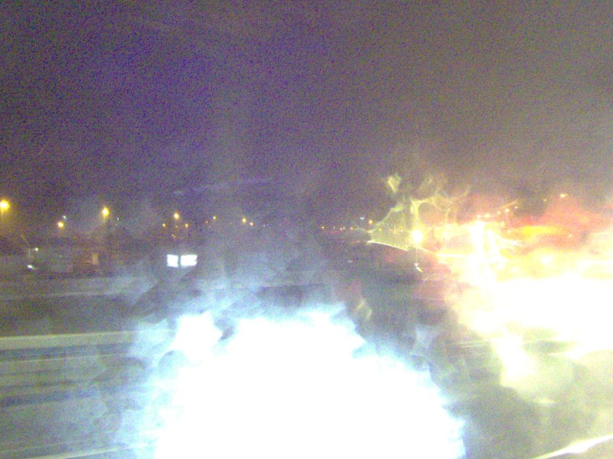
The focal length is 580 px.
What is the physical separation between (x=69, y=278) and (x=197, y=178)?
8881 mm

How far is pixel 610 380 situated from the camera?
14.3ft

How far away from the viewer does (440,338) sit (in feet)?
12.9

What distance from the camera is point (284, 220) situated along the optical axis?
18.5 meters

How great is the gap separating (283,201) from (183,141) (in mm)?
3495

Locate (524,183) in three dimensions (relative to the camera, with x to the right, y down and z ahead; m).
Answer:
(8.53, -1.71, 23.86)

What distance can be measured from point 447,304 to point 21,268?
7.00 meters

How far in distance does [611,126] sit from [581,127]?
684 mm

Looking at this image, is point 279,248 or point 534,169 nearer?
point 279,248

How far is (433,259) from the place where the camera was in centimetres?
1512

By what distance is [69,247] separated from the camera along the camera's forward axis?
9.94 m

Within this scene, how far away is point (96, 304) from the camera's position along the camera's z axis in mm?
8999

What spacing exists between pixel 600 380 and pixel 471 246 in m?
20.1

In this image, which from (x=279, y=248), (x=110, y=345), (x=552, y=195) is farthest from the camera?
(x=552, y=195)

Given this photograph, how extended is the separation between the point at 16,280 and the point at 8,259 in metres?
0.35

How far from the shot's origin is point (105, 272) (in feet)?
35.6

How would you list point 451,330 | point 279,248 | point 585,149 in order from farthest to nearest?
point 279,248 > point 585,149 > point 451,330

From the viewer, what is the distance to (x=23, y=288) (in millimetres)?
10317

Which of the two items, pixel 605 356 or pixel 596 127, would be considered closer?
pixel 605 356

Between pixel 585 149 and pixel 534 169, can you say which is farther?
pixel 534 169

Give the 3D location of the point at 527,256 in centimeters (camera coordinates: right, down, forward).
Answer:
(715, 87, 1970)

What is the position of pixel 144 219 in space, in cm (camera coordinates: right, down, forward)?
(-511, -31, 1774)

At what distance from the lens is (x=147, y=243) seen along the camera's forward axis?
16685 mm
